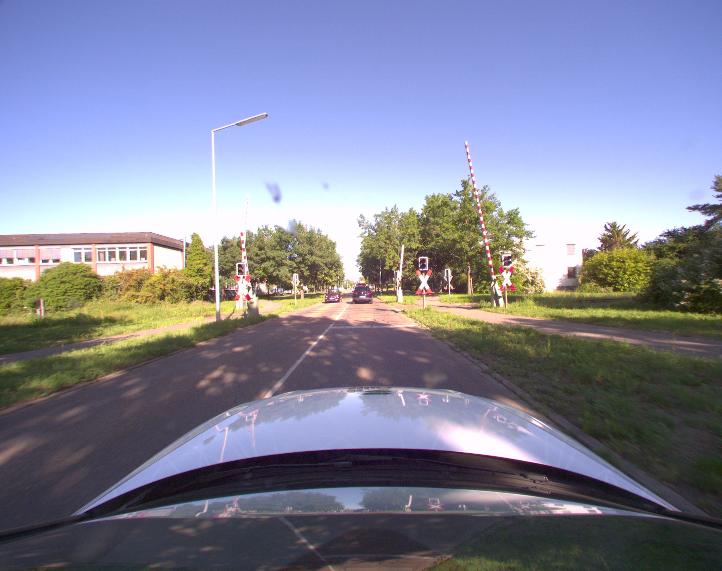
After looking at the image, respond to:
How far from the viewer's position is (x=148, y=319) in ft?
48.9

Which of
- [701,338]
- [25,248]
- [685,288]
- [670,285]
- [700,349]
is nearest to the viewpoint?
[700,349]

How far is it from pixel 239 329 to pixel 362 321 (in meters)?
5.04

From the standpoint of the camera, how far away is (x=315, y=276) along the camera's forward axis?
48131 millimetres

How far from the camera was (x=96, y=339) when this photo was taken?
9.62 metres

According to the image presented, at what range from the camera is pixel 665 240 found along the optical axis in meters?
37.3

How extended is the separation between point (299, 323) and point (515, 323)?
8603 mm

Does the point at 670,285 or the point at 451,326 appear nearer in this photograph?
the point at 451,326

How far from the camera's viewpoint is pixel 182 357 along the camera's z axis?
6425 millimetres

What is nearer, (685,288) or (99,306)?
(685,288)

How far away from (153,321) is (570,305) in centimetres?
2189

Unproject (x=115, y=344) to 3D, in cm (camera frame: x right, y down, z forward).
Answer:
(-700, 166, 753)

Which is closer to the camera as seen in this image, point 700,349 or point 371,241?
point 700,349

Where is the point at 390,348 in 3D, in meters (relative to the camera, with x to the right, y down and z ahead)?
(0.61, 1.55, 6.61)

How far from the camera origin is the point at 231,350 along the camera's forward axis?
688 cm

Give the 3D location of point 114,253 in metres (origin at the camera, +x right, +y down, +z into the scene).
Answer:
(-34.38, -4.03, 36.90)

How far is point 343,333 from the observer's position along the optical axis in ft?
28.9

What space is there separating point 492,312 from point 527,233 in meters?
17.5

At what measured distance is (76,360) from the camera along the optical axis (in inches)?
232

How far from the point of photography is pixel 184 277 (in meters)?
28.4

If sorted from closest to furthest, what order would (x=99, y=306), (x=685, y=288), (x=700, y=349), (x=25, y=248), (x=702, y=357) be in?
(x=702, y=357)
(x=700, y=349)
(x=685, y=288)
(x=99, y=306)
(x=25, y=248)

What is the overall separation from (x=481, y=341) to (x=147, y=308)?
1086 inches

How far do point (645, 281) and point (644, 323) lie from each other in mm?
5424
